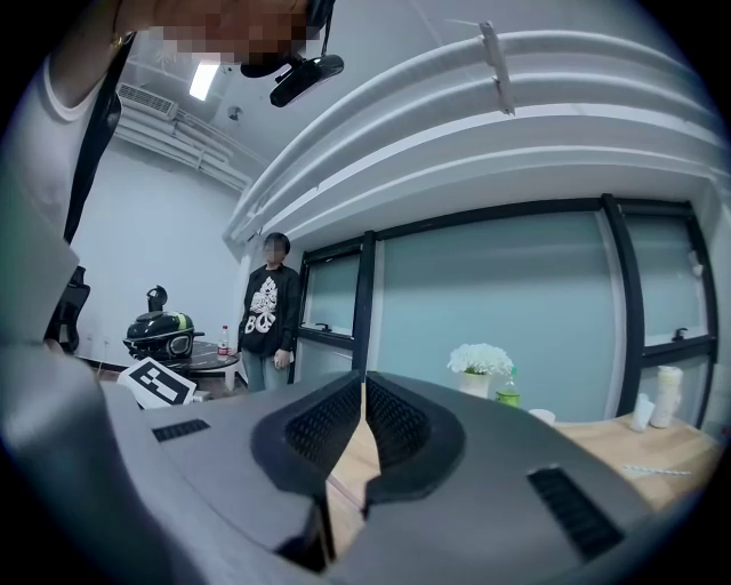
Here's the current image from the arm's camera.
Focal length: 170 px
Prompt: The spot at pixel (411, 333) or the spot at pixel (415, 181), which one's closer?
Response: The spot at pixel (415, 181)

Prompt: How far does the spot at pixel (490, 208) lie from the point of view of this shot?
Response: Approx. 863mm

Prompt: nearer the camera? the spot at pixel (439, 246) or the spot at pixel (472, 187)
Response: The spot at pixel (472, 187)

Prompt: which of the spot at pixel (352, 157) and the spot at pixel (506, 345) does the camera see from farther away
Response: The spot at pixel (352, 157)

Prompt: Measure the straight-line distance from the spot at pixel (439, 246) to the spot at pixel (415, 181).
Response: Approx. 438mm

